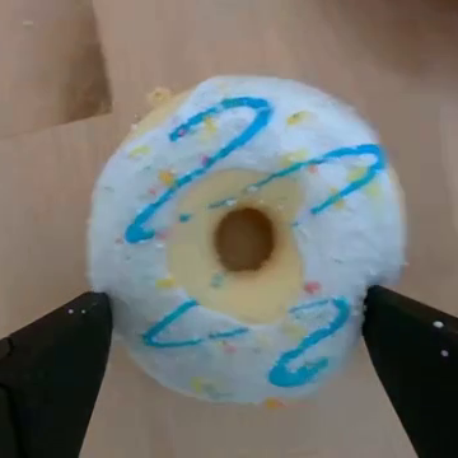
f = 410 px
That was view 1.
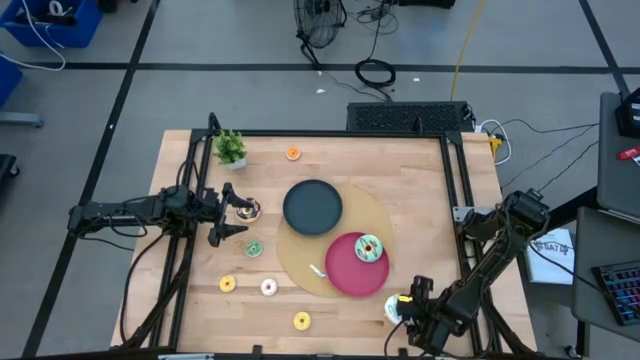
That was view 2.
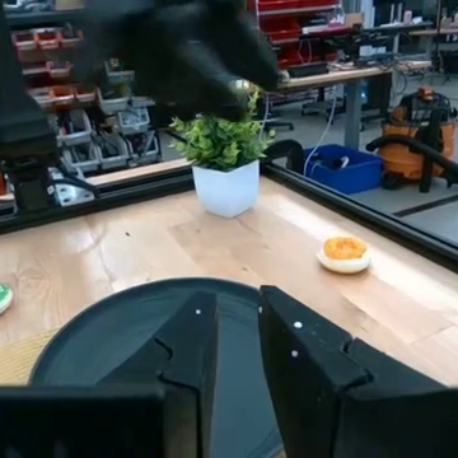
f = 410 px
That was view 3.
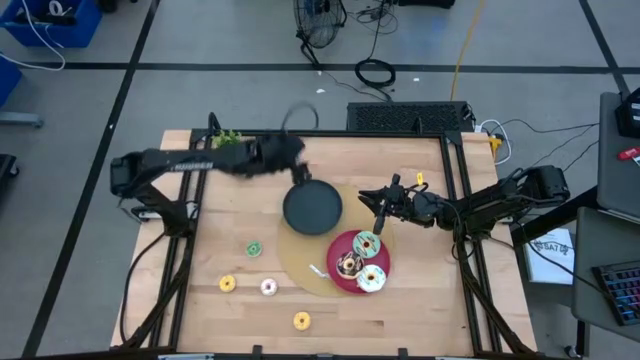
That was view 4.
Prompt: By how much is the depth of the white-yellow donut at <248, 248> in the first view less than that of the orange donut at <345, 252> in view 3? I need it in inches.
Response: 12.2

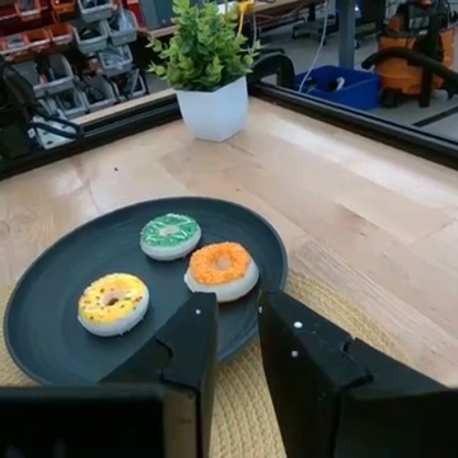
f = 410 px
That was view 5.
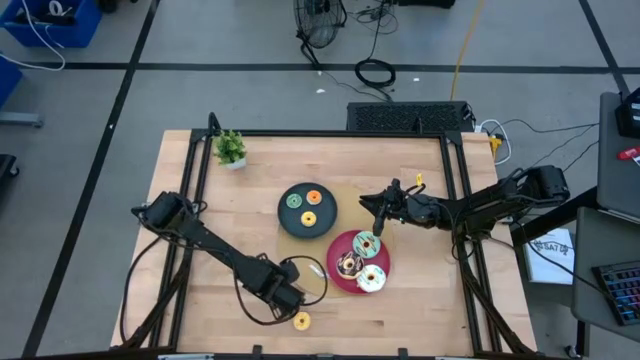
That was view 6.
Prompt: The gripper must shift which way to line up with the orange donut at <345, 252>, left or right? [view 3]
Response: right

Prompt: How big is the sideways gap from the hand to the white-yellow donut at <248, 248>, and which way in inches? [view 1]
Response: right 0.1

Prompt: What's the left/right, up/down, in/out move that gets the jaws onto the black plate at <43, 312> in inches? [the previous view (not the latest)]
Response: left 4.7 / down 3.9 / forward 6.1

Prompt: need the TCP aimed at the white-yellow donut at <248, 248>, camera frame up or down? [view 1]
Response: up

